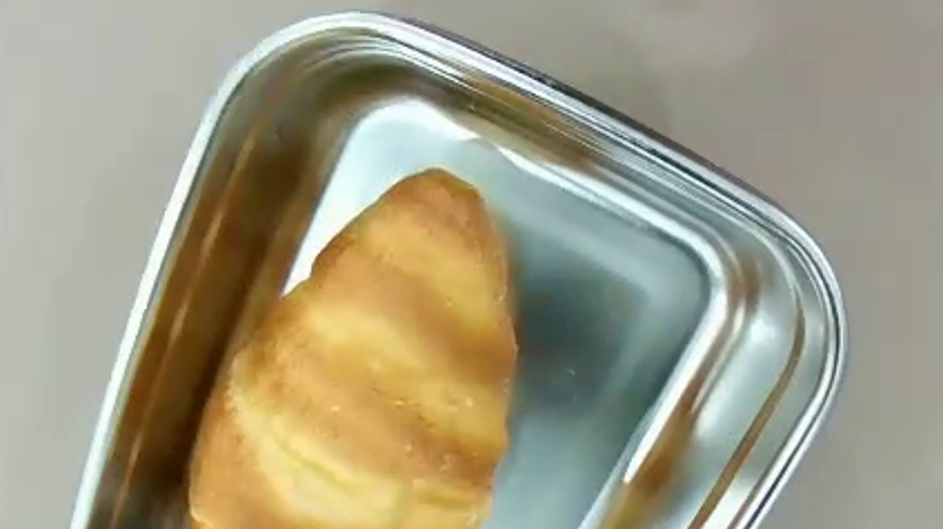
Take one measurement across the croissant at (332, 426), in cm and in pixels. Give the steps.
Physical size ≈ 6.8 cm
Opposite edges: (204, 414), (505, 444)
Size in the image = √((505 - 204)² + (444 - 414)²) = 302 px
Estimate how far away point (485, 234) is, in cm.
17.0
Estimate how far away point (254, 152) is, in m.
0.16
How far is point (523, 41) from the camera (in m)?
0.18
